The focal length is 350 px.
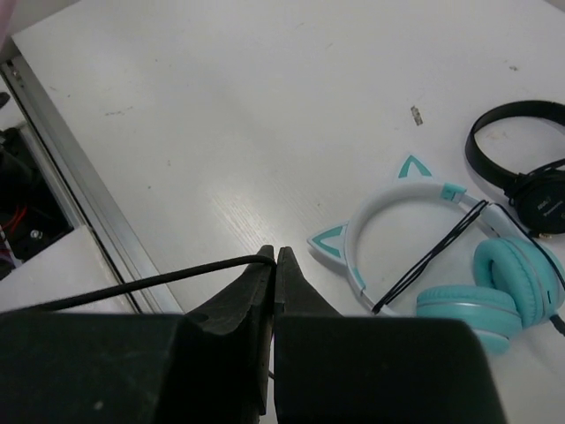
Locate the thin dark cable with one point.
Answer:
(159, 281)

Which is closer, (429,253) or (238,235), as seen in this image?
(429,253)

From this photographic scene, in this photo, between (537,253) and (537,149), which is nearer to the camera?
(537,253)

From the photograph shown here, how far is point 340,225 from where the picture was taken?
383 mm

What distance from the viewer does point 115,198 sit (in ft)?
1.447

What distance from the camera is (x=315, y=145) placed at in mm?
455

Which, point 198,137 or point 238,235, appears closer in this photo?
point 238,235

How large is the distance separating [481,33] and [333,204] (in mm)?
364

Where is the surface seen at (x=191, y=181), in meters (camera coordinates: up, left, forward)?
(0.036, 0.127, 0.444)

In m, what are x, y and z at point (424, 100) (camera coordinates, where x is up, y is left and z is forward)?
(0.150, -0.184, 0.474)

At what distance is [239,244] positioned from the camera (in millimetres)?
408

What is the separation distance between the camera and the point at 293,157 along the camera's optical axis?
1.475ft

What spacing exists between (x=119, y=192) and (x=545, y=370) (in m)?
0.517

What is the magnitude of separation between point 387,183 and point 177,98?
1.048 ft

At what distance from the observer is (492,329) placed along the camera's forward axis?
0.290 meters

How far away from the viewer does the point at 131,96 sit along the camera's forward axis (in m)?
0.504

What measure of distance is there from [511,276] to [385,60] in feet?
1.135

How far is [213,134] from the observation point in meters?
0.470
